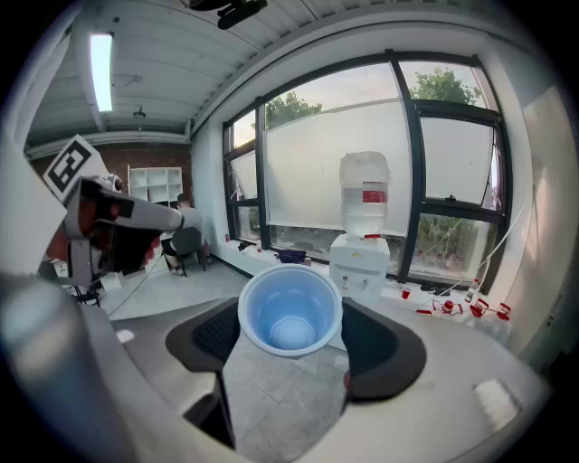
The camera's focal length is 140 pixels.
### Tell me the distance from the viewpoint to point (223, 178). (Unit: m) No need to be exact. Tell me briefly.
Maybe 2.2 m.

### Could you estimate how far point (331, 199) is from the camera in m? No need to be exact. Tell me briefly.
Its depth is about 1.3 m.

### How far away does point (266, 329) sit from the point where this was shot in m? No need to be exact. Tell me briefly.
Estimated at 0.1 m.

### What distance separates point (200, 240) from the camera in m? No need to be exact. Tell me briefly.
It's about 1.9 m away.

